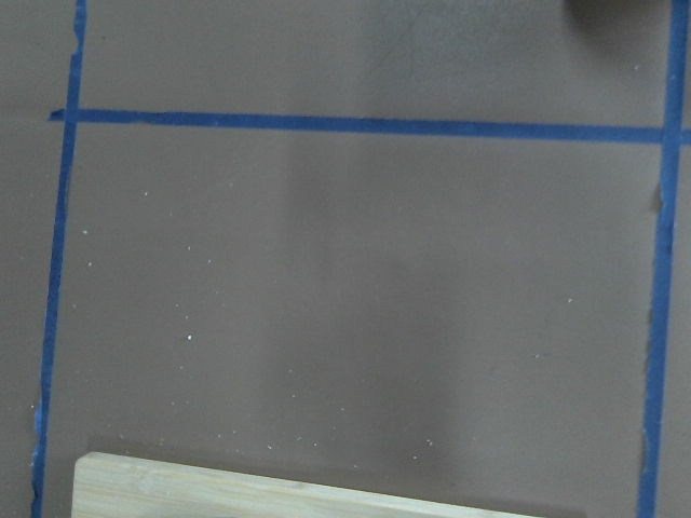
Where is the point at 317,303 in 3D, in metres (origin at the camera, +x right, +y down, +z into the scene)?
(-0.019, 0.031, 0.334)

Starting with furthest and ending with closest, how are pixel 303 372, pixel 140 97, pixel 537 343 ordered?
pixel 140 97
pixel 303 372
pixel 537 343

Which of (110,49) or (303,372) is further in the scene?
(110,49)

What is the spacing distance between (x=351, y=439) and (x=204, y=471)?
10.2 centimetres

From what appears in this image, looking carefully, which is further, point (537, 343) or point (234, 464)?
point (234, 464)

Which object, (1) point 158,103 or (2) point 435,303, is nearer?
(2) point 435,303

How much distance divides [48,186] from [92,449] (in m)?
0.195

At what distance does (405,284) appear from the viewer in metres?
0.325

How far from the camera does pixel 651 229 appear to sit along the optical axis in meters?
0.302

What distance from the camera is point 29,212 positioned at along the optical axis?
37.0 centimetres

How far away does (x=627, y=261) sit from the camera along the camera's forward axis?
304 mm

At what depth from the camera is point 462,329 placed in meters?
0.318

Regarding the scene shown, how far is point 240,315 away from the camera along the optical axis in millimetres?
342

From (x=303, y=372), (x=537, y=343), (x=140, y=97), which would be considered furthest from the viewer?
(x=140, y=97)

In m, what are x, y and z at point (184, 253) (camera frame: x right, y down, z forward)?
(-0.114, -0.003, 0.350)

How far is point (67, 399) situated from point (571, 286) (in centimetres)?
35.6

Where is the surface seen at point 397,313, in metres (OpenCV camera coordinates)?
(0.033, 0.037, 0.325)

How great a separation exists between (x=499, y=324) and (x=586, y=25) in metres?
0.195

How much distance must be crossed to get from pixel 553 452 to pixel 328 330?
0.159m

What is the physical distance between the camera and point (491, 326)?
31.6cm

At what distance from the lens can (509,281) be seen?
314mm

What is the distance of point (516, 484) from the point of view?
1.019ft

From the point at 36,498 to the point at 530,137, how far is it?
42.8cm
